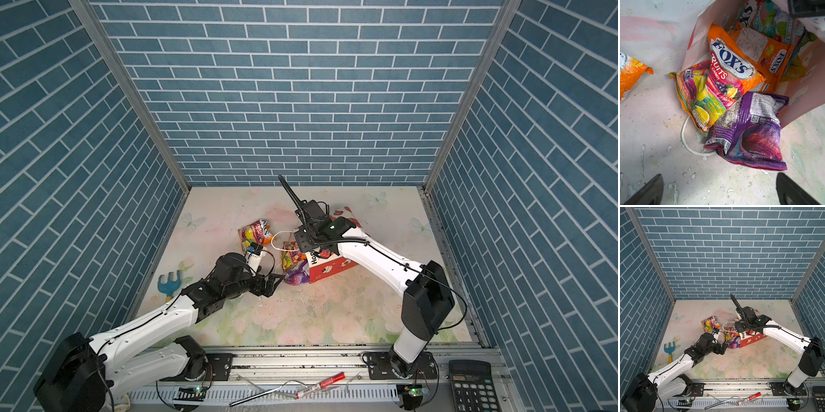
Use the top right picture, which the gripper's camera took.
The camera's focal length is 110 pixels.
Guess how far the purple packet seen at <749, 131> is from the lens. 17.1cm
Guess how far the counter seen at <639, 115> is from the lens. 19.0cm
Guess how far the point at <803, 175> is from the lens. 22.8cm
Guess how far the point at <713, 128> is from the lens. 18.6cm
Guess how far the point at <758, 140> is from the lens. 15.5cm
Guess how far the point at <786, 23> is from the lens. 22.8cm
